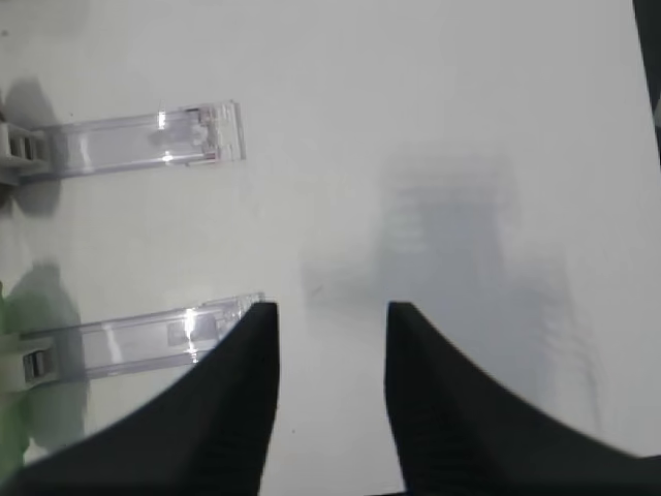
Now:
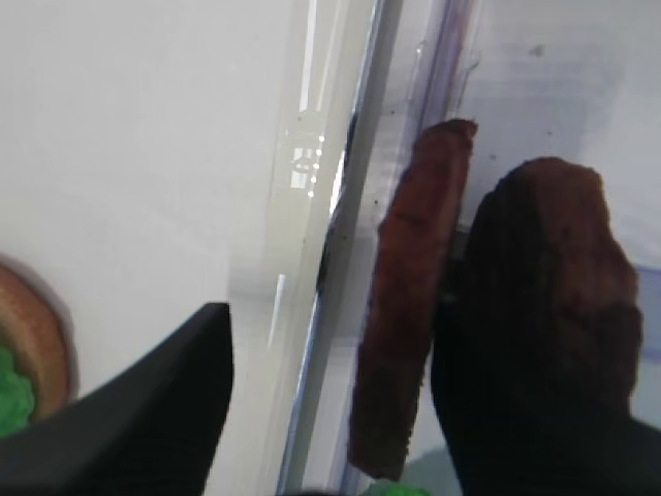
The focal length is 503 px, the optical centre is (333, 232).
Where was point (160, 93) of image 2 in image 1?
out of view
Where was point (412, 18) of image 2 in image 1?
out of view
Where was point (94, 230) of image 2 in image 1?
out of view
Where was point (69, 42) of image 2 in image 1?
out of view
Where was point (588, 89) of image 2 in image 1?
[32, 38]
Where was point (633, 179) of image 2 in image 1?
[75, 74]
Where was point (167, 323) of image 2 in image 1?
out of view
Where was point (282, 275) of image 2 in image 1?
out of view
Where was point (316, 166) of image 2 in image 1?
out of view
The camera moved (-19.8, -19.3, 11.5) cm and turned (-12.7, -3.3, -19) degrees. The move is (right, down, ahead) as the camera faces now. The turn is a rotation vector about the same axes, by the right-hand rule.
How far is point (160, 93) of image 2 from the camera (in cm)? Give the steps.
Same point in image 1: out of view, so can't triangulate
Depth by eye: about 17.8 cm
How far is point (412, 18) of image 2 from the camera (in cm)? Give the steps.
Same point in image 1: out of view, so can't triangulate
Depth by eye: about 17.2 cm
